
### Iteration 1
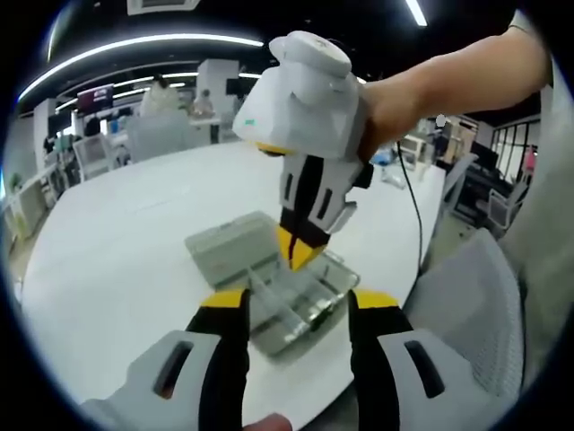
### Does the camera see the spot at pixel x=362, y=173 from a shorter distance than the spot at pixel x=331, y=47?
Nope

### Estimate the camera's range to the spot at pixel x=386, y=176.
73.7 cm


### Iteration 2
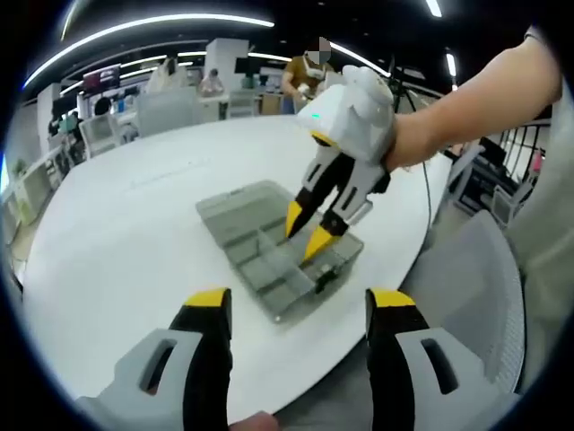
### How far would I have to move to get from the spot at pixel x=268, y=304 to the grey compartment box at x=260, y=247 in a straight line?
8.5 cm

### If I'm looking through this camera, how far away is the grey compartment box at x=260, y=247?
27.0 cm

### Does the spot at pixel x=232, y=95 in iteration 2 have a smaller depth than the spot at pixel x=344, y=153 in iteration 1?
Nope

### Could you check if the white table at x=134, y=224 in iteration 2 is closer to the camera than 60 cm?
Yep

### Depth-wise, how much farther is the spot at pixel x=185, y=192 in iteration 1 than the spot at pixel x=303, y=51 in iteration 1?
44.4 cm

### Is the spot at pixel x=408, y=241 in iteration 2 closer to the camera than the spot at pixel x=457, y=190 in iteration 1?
Yep

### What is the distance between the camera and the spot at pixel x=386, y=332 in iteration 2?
6.3 cm

